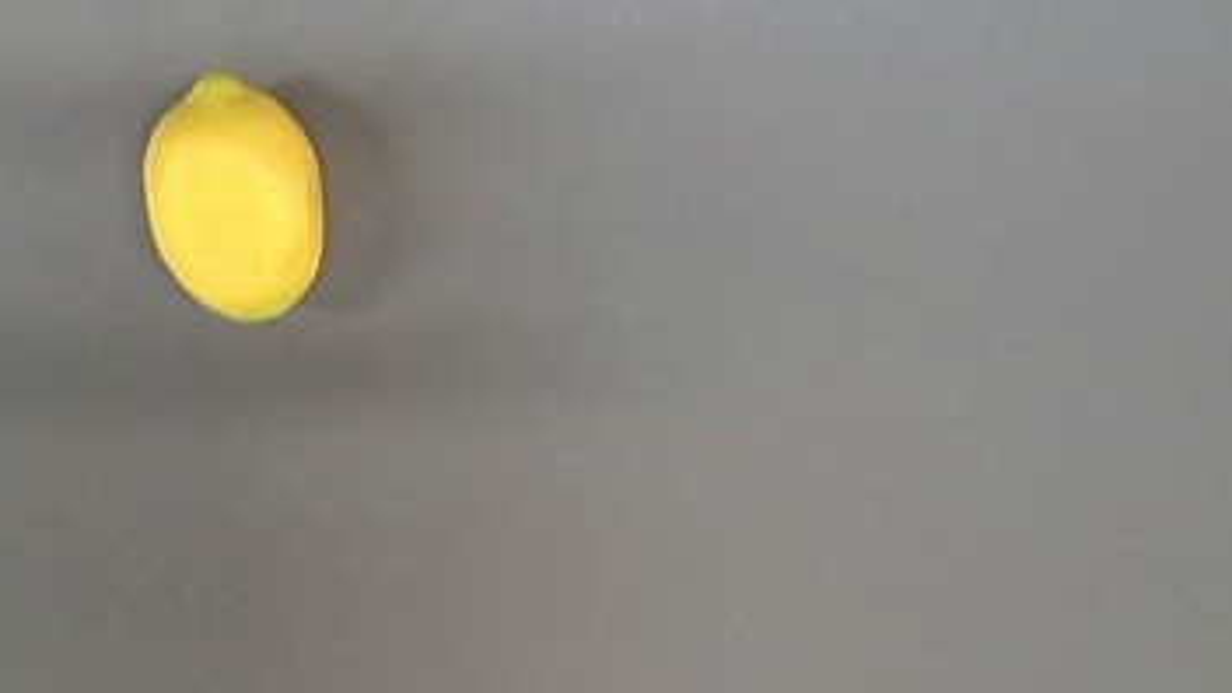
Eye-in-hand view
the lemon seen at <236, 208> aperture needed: 6 centimeters
